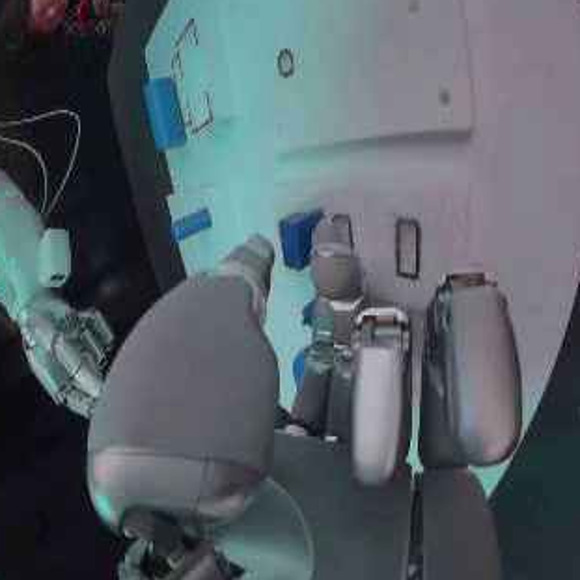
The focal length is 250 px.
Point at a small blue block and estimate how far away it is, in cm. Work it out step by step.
Pixel: (161, 96)
Edges: (157, 78), (171, 146)
Size in pixels = sqrt((171 - 157)^2 + (146 - 78)^2) = 69 px
Actual size ≈ 6.3 cm
Depth = focal length * actual size / size in pixels = 250 * 6.3 / 69 = 22.8 cm
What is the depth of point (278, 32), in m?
0.114
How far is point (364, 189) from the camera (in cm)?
11.7
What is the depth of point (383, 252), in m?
0.120
